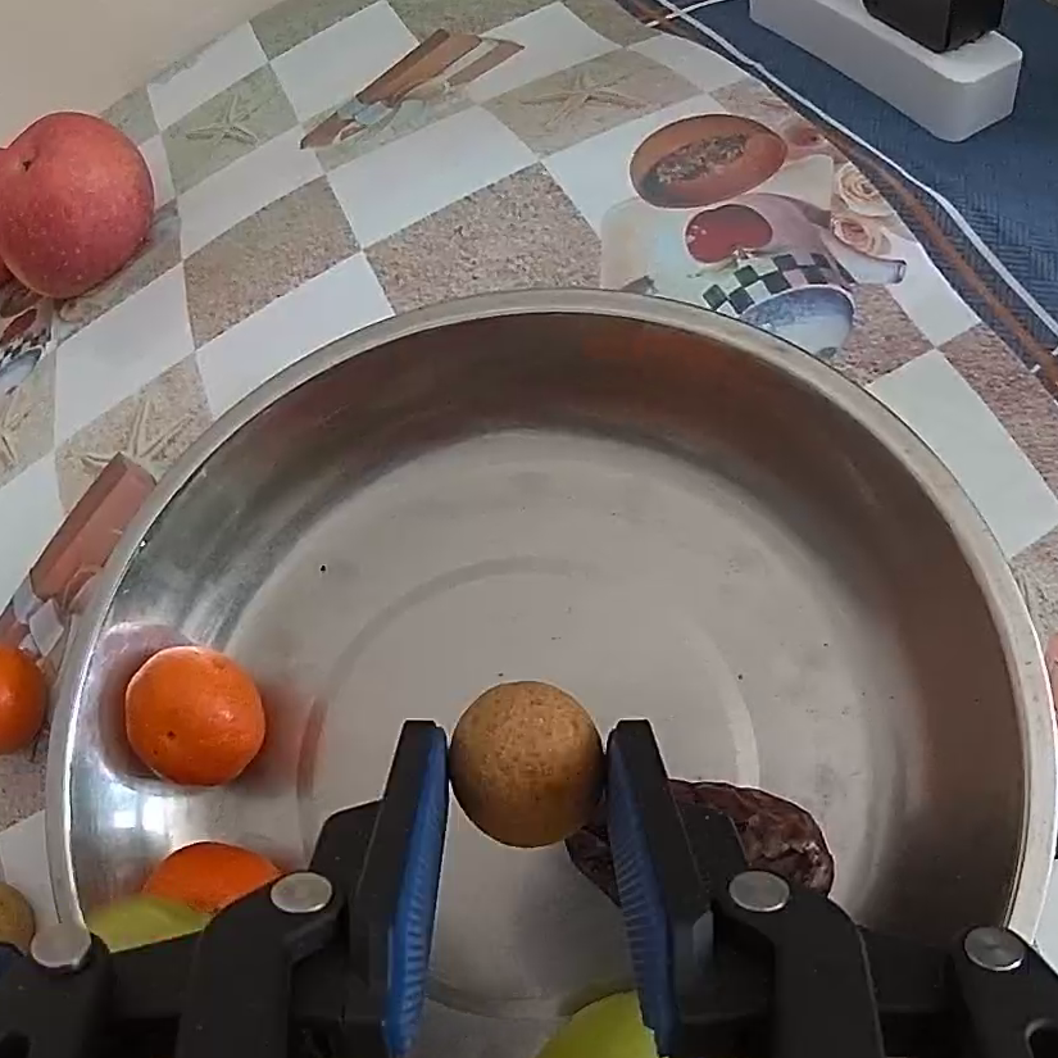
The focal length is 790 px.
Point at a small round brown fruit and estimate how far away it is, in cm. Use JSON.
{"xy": [523, 747], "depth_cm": 11.7}
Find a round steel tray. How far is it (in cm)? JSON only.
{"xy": [617, 498], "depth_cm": 19.6}
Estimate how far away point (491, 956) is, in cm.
16.4
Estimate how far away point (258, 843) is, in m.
0.185
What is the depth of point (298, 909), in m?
0.074
